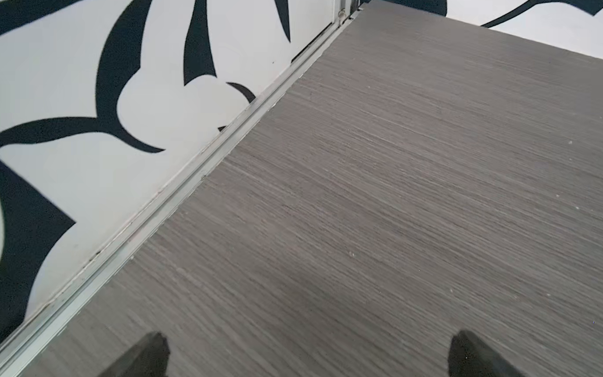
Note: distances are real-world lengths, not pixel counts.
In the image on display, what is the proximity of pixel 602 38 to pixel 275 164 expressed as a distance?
1.438ft

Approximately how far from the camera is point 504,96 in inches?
12.44

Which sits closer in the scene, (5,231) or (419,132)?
(5,231)

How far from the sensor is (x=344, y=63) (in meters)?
0.360

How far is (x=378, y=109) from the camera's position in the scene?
0.312 m

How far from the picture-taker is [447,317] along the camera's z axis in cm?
19.7

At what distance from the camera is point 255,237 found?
0.235m

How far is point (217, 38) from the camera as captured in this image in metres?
0.309

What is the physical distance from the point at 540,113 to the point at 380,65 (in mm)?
175

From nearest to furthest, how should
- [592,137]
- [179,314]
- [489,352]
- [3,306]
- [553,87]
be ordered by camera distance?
[489,352] < [179,314] < [3,306] < [592,137] < [553,87]

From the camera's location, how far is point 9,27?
17.7cm

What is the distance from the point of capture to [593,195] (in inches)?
9.58

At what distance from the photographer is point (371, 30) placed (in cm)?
39.7

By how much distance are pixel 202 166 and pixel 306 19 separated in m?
0.259

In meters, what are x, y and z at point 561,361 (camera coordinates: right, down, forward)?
(0.159, 0.099, 0.180)

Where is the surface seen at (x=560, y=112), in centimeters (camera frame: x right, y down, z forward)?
(26.9, -7.5, 30.0)

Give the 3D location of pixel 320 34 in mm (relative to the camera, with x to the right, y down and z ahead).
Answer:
(29, -224, 453)

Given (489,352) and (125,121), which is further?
(125,121)

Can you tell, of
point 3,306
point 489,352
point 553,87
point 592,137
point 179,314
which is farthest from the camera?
point 553,87

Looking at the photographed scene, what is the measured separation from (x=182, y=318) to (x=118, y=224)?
145 millimetres

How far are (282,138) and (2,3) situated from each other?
0.676ft

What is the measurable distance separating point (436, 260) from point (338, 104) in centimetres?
18.1

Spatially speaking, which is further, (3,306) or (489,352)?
(3,306)
